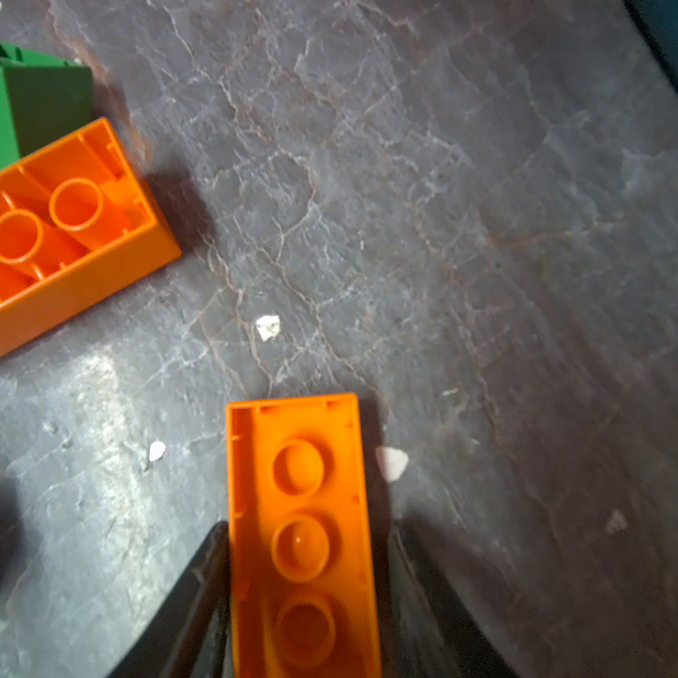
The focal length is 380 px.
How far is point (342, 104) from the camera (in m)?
0.123
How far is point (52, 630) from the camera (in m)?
0.095
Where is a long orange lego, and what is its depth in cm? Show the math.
Pixel: (306, 629)
Endpoints: (230, 544), (369, 535)
Span in pixels = √((369 - 230)² + (544 - 535)²) = 139 px
True span ≈ 3.2 cm
Distance from the camera = focal length × true span / span in pixels = 380 × 3.2 / 139 = 8.7 cm
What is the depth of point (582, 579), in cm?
9.7
